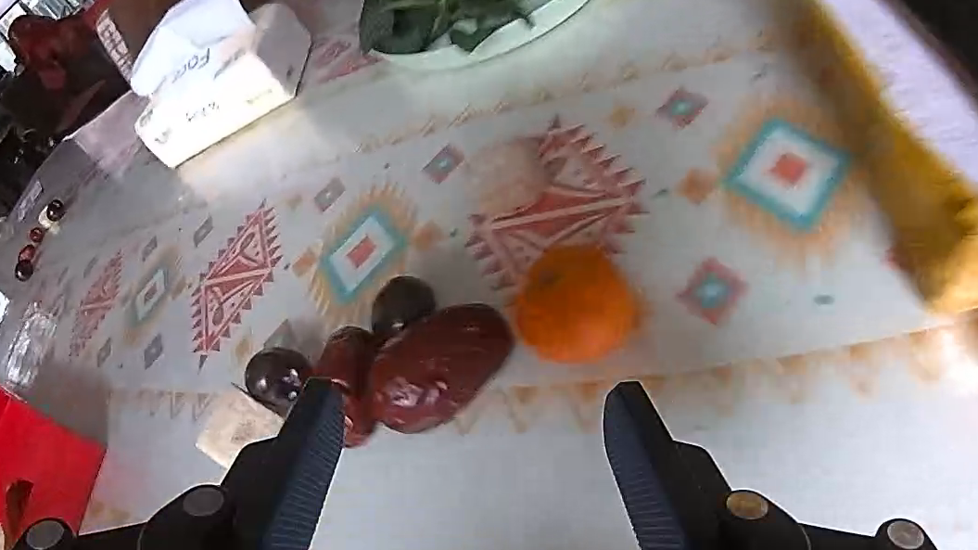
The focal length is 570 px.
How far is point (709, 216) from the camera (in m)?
0.18
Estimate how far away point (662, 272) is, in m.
0.18
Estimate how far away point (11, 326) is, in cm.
47.4
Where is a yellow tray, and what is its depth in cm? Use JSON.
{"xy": [933, 198], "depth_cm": 11.0}
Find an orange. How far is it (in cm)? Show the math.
Pixel: (574, 302)
Opposite edges: (518, 338), (625, 274)
Size in the image = √((625 − 518)² + (338 − 274)²) = 125 px
Physical size ≈ 3.6 cm
Distance = focal length × physical size ÷ size in the image = 570 × 3.6 ÷ 125 = 16.4 cm
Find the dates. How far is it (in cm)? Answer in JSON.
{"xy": [442, 367], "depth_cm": 16.9}
